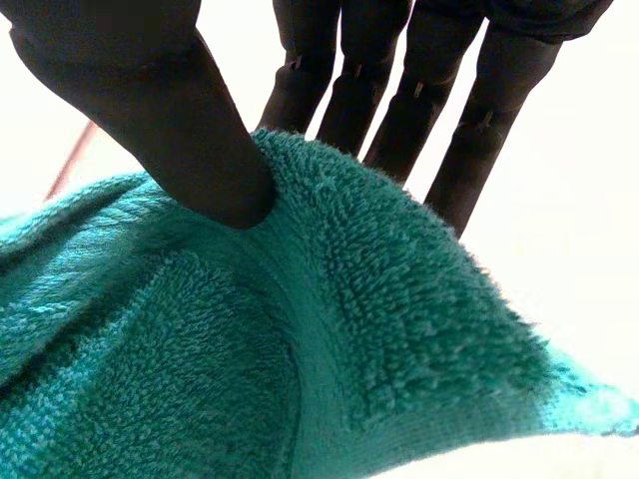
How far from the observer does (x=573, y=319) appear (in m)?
0.463

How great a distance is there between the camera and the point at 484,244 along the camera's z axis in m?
0.487

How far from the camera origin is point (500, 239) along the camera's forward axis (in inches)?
19.13

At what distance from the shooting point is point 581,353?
17.89 inches

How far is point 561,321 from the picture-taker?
464mm

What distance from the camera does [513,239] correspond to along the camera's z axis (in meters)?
0.484

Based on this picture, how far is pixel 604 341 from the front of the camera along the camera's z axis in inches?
17.83
